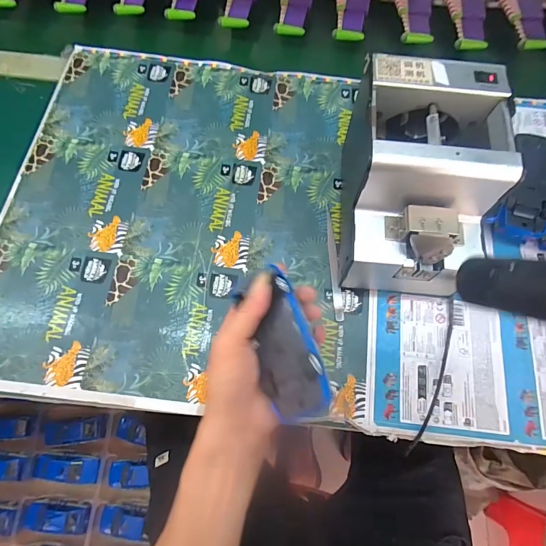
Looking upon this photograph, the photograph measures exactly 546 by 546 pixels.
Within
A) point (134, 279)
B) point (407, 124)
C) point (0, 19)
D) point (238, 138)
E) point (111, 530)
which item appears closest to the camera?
point (407, 124)

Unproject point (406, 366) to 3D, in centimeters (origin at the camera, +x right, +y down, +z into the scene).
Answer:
(13.9, 9.7, 36.0)

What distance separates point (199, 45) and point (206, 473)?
59.7 centimetres

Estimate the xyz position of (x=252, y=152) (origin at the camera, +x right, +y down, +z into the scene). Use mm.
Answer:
(-24, -152, 452)

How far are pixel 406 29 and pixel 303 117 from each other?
0.206 metres

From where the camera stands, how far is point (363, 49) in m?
0.555

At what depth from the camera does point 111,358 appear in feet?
1.202

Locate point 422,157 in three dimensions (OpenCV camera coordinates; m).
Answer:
(0.119, -0.091, 0.275)

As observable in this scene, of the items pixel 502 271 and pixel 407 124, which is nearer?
pixel 502 271

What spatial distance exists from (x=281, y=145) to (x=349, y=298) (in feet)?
0.709

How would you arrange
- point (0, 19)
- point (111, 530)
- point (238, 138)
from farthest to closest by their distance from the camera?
point (111, 530), point (0, 19), point (238, 138)

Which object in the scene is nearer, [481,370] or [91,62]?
[481,370]

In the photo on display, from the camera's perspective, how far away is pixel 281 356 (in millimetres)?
292

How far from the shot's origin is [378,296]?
386 mm

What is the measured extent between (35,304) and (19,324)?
0.024 m

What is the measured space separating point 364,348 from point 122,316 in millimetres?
256

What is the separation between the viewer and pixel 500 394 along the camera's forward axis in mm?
349

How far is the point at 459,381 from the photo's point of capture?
35.4 cm

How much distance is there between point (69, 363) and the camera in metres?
0.365

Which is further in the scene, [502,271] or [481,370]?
[481,370]

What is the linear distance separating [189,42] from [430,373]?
1.940 ft

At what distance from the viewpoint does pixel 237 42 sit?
1.874 feet

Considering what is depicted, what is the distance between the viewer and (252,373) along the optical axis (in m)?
0.290
